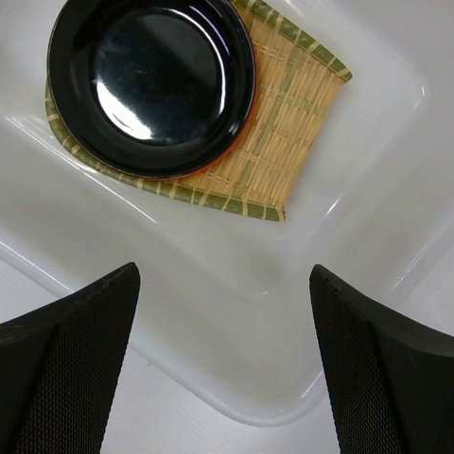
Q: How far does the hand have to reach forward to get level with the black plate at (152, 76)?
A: 0.182 metres from the fingertips.
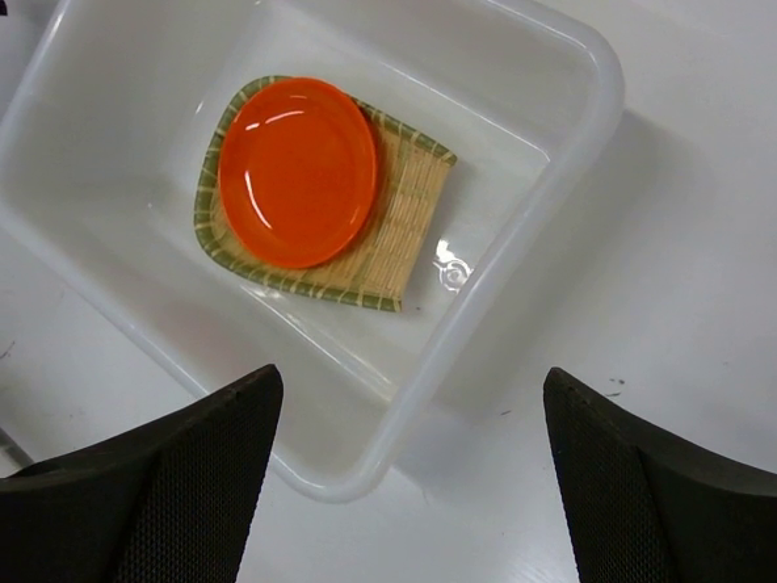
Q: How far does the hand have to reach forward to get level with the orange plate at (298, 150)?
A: 0.285 metres from the fingertips.
